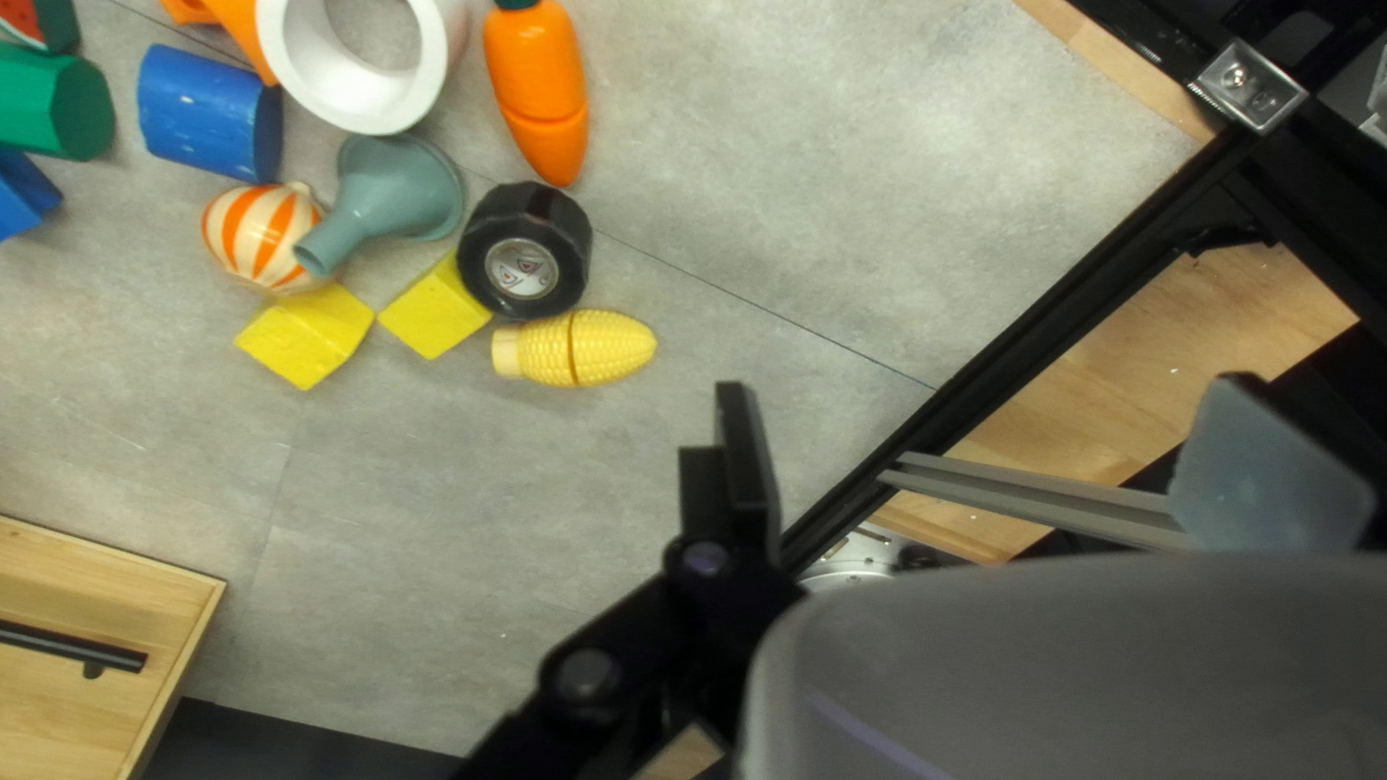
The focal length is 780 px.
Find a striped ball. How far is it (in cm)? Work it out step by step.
Location: (260, 231)
Edge pixels: (259, 186), (265, 289)
Apparent span = sqrt((265 - 259)^2 + (289 - 186)^2) = 103 px
Actual span ≈ 4.2 cm
Depth = focal length * actual span / apparent span = 780 * 4.2 / 103 = 31.8 cm
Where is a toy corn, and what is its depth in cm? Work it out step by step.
Location: (570, 347)
Edge pixels: (491, 348), (656, 348)
Apparent span = 656 - 491 = 165 px
Actual span ≈ 8.0 cm
Depth = focal length * actual span / apparent span = 780 * 8.0 / 165 = 37.8 cm
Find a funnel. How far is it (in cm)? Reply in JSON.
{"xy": [383, 201], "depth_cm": 32.3}
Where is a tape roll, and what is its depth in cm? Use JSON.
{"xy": [524, 254], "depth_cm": 33.2}
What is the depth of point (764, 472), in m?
0.12
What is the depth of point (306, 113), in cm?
32.5
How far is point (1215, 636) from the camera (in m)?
0.07
